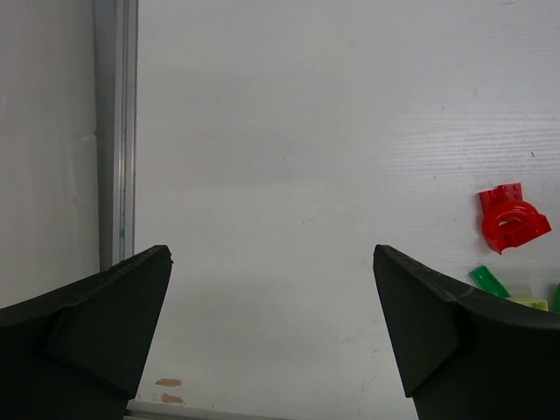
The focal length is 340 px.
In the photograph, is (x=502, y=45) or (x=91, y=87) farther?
(x=91, y=87)

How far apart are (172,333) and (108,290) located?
0.316m

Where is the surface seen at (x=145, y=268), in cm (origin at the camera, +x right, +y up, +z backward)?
(-5.1, -2.0, -12.7)

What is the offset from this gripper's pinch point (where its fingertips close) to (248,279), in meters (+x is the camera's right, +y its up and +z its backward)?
(-0.031, -0.053, -0.221)

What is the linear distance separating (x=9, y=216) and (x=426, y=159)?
0.421m

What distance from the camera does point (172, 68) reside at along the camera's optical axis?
39.0 cm

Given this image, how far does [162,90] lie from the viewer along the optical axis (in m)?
0.392

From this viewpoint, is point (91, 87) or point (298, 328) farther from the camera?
point (91, 87)

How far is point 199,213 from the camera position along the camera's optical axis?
381 mm

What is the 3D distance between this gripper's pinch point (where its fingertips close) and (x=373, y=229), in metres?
0.220

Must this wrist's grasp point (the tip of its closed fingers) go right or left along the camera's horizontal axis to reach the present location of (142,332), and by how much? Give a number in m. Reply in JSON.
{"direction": "left", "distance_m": 0.045}

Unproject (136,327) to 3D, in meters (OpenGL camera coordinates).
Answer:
(-0.051, -0.039, -0.118)

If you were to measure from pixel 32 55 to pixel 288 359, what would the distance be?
43.2cm

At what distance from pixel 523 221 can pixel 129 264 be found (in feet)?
1.078

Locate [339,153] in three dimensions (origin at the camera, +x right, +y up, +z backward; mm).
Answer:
(59, 63, -354)

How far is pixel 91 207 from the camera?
454mm

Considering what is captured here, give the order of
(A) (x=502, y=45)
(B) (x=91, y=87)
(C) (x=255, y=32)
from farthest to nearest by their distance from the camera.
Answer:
(B) (x=91, y=87), (C) (x=255, y=32), (A) (x=502, y=45)

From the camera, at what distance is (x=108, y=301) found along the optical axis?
0.328 feet

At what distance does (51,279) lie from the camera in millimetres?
388

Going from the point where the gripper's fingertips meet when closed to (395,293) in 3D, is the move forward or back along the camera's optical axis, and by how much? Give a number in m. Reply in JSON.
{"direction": "back", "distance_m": 0.028}

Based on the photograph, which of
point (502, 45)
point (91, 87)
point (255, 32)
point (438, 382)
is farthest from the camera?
point (91, 87)

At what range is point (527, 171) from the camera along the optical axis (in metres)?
0.321

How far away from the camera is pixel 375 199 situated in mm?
347

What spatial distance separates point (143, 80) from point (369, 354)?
1.289ft

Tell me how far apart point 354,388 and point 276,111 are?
300 mm

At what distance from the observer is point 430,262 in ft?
1.103

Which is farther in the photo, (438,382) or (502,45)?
(502,45)
